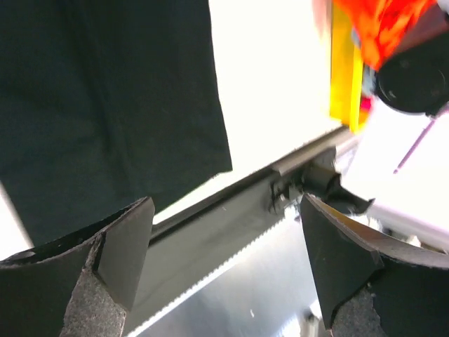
### After a 6 centimetres push forward along its pointing axis, is the end effector still shy of the black cloth located at [113, 123]?
Yes.

### Does the yellow basket located at [346, 70] appear on the left or right relative to the tool tip?
right

### how far till the fingertips are even with the orange t-shirt located at [381, 21]
Use cm. Number only.
33.8

### Which side would I find the orange t-shirt located at [381, 21] on relative to my fingers, left or right?
right

### Need the left-right offset of the black cloth located at [113, 123] wrt the fingertips. Use cm. Number only. Positive means right.
-11.7

